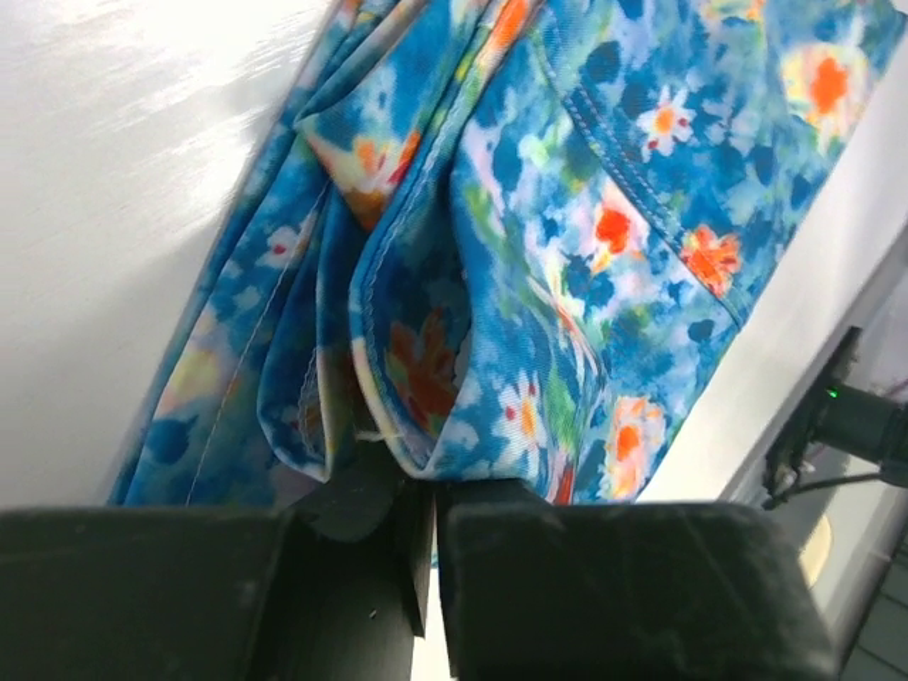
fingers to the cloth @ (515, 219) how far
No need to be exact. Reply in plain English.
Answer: 2 in, roughly.
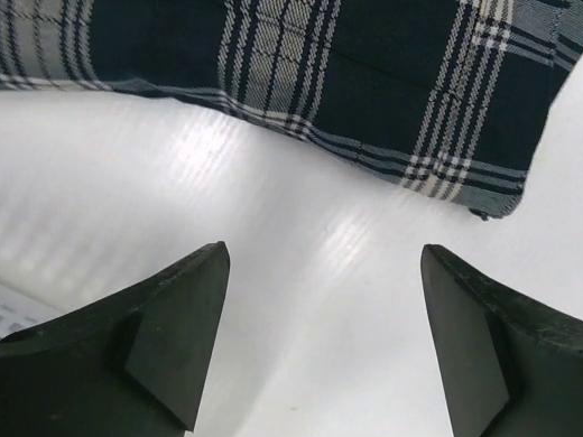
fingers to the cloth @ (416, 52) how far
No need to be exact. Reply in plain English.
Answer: 4 in, roughly.
